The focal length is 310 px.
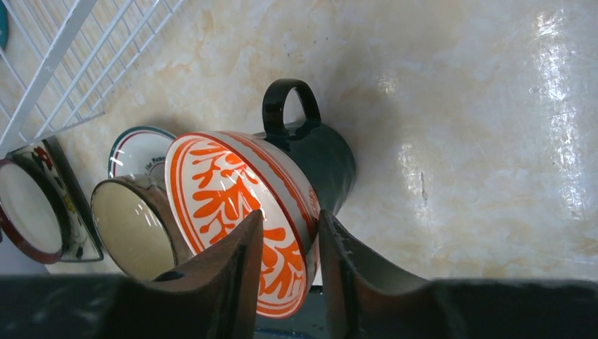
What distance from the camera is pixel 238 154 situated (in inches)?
5.40

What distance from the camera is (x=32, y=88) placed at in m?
0.23

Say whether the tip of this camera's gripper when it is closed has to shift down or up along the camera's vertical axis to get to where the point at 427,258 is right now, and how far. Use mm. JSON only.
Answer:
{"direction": "down", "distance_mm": 51}

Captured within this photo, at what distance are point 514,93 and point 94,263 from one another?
66.3 cm

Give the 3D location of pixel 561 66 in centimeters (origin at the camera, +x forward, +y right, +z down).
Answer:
(17.5, 15.2, -6.1)

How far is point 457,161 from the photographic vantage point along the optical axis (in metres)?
0.22

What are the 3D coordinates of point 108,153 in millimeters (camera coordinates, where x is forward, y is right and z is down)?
(415, -263, -25)

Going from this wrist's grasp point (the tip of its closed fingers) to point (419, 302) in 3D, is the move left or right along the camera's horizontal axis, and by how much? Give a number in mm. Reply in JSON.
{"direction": "right", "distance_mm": 18}

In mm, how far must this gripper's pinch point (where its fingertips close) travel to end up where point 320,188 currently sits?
41

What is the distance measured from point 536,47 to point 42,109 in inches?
23.54

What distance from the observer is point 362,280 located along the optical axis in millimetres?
67

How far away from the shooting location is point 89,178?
461 mm

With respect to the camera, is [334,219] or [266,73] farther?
[266,73]

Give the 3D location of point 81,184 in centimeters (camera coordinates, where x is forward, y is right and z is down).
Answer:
(47.8, -34.5, 2.1)

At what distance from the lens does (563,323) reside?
31 mm

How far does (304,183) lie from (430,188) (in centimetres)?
12.9

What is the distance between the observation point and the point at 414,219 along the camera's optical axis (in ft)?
0.81

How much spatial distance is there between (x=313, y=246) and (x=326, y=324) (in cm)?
4.8

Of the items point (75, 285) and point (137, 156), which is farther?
point (137, 156)

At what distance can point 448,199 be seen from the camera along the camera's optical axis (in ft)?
0.75

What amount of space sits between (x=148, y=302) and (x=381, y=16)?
225 mm

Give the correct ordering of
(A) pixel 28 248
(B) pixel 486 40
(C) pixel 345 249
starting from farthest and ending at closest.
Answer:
(A) pixel 28 248 → (B) pixel 486 40 → (C) pixel 345 249

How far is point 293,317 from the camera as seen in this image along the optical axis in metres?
0.35

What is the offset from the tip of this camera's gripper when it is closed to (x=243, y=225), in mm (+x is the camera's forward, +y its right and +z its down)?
(-34, -17, 0)

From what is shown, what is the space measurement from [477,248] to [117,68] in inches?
16.02

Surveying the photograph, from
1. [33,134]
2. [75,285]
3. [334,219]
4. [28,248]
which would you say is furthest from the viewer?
[28,248]

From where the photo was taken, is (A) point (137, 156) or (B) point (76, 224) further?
(B) point (76, 224)
